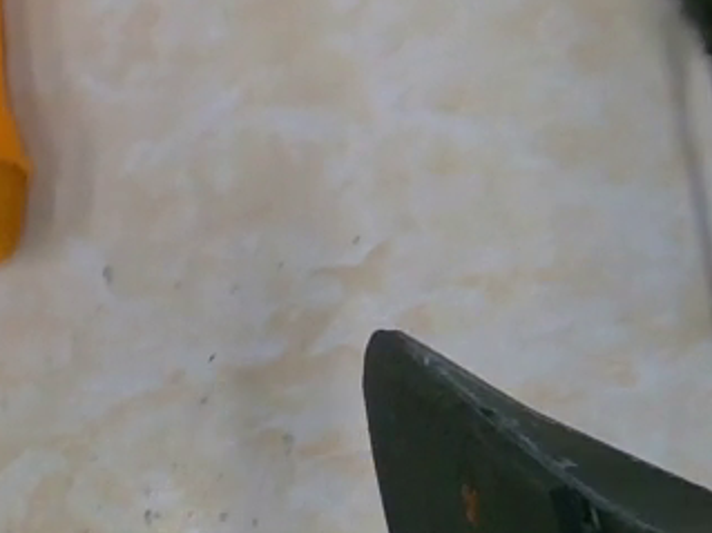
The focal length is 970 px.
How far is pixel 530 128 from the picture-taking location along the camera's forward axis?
1.119 ft

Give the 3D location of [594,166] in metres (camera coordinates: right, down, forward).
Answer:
(0.075, -0.033, 0.338)

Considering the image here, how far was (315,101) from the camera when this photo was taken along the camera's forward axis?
345mm

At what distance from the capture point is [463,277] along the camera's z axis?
1.087 ft

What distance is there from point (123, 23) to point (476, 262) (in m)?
0.155

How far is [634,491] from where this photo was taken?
0.095m

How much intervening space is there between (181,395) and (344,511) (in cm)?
6.4

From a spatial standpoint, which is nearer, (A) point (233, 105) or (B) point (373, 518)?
(B) point (373, 518)

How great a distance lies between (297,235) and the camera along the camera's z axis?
0.335m

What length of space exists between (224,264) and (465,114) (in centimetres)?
9.6

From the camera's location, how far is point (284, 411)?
0.323 m

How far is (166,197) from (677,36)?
0.178 meters

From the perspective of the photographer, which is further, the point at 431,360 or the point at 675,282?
the point at 675,282

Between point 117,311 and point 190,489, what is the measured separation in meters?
0.065

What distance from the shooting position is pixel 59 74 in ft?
1.145

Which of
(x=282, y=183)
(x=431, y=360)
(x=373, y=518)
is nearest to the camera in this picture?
(x=431, y=360)

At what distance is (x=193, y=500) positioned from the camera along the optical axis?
31.7 centimetres

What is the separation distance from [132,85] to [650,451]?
0.685 ft

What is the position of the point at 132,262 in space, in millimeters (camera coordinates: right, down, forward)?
(-79, -1, 334)

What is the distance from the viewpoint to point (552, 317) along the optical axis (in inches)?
12.93

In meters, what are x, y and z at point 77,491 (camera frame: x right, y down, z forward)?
(-0.094, 0.077, 0.318)

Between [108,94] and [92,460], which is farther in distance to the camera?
[108,94]

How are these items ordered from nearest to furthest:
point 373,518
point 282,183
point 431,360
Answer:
1. point 431,360
2. point 373,518
3. point 282,183
